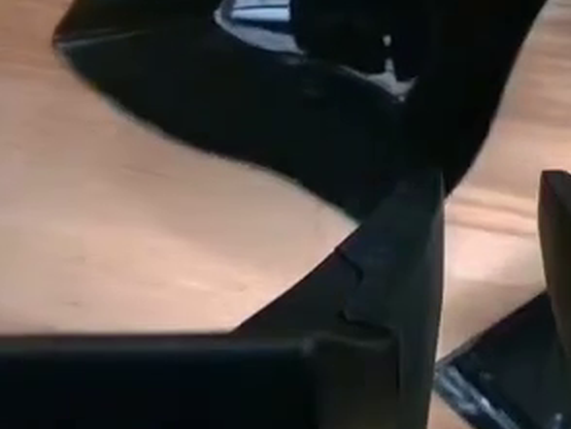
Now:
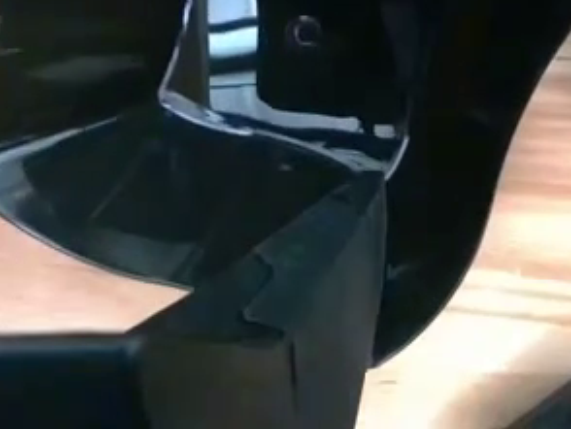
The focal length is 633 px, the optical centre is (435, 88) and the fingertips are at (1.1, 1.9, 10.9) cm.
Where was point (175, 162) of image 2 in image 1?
[224, 70]
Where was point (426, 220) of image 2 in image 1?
[428, 144]
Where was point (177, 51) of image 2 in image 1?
out of view
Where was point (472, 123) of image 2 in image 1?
[477, 60]
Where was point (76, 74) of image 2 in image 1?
out of view
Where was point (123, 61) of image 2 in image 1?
out of view
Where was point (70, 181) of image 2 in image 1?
[141, 69]
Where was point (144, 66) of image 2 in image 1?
out of view
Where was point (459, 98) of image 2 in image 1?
[468, 37]
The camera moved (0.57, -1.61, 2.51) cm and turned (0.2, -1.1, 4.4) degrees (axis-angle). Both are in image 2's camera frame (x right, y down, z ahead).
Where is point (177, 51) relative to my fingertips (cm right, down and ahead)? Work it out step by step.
Match in image 1: out of view, so can't triangulate
Depth by eye: about 13.0 cm
Right of the camera = (x - centre x) * depth / focal length = (177 - 435) * 13.0 / 633 = -5.3 cm
Down from the camera = (y - centre y) * depth / focal length = (51 - 88) * 13.0 / 633 = -0.8 cm
From the fingertips = (right, down, depth) - fingertips = (-5.3, -0.8, 13.0) - (1.1, 1.9, 10.9) = (-6.4, -2.7, 2.1) cm
Between the fingers? no
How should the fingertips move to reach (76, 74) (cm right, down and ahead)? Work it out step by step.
Match in image 1: out of view, so can't triangulate
Depth by eye: about 11.8 cm
Right of the camera = (x - centre x) * depth / focal length = (76 - 435) * 11.8 / 633 = -6.7 cm
Down from the camera = (y - centre y) * depth / focal length = (74 - 88) * 11.8 / 633 = -0.3 cm
From the fingertips = (right, down, depth) - fingertips = (-6.7, -0.3, 11.8) - (1.1, 1.9, 10.9) = (-7.8, -2.2, 0.9) cm
Between the fingers? no
